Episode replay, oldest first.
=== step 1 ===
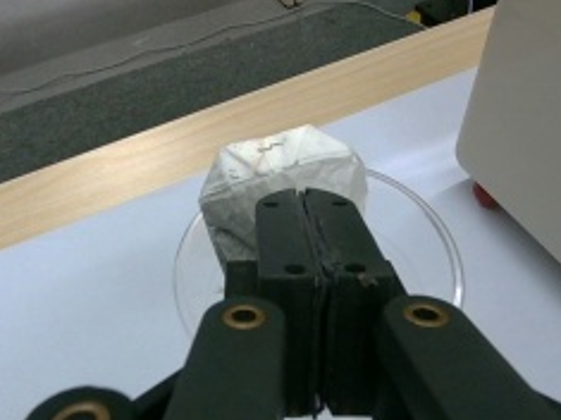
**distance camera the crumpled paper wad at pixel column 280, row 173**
Roughly 0.144 meters

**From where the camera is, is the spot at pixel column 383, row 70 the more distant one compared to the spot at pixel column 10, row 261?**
Yep

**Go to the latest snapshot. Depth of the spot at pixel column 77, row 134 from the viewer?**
Roughly 1.327 meters

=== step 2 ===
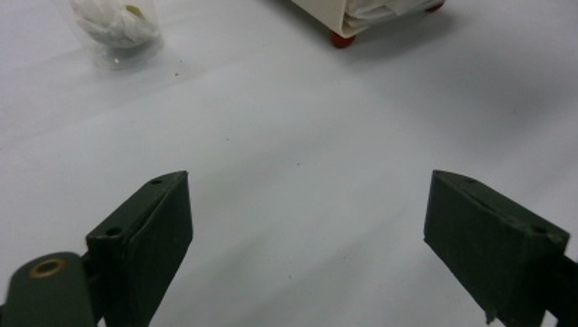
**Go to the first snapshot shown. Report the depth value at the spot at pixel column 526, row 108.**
Roughly 0.196 meters

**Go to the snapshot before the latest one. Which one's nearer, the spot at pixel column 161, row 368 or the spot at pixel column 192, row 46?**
The spot at pixel column 161, row 368

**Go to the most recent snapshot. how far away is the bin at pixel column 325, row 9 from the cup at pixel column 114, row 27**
Roughly 0.125 meters

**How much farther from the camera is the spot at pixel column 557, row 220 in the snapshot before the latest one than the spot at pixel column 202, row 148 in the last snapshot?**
0.046 meters

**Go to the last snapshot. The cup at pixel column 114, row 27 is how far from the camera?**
Roughly 0.173 meters

